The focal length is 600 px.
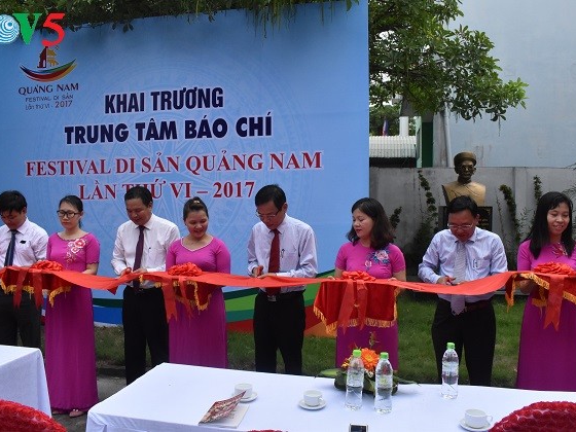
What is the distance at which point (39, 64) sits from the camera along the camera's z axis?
22.1ft

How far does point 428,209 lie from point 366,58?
4202 mm

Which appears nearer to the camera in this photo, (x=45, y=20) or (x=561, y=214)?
(x=561, y=214)

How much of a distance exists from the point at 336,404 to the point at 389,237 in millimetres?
1477

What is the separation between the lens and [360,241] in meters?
3.88

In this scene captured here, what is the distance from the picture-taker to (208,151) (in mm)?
6134

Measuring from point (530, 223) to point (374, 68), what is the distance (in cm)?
351

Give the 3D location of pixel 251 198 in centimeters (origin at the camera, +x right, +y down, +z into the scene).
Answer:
(-37, -18, 601)

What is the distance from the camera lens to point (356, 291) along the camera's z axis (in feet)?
11.7

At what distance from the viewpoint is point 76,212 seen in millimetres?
4299

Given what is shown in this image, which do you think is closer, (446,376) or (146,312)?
(446,376)

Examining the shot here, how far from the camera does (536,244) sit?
362 cm

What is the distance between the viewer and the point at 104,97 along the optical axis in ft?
21.3

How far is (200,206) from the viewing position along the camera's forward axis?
3.96 m

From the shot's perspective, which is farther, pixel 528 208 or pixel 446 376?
pixel 528 208

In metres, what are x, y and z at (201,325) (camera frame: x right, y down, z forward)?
(-0.59, 0.75, 4.08)

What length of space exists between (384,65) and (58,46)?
381cm

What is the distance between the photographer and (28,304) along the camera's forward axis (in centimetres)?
449

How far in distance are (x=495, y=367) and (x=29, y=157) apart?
5352 mm

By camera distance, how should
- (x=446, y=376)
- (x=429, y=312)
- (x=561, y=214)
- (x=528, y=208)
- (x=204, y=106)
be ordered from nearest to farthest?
(x=446, y=376), (x=561, y=214), (x=204, y=106), (x=429, y=312), (x=528, y=208)

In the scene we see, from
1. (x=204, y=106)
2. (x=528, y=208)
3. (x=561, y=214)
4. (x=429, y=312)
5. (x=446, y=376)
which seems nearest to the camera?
(x=446, y=376)

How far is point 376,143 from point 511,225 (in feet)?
38.2

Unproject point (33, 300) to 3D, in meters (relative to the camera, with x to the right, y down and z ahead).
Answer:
(-1.92, 0.64, 4.52)
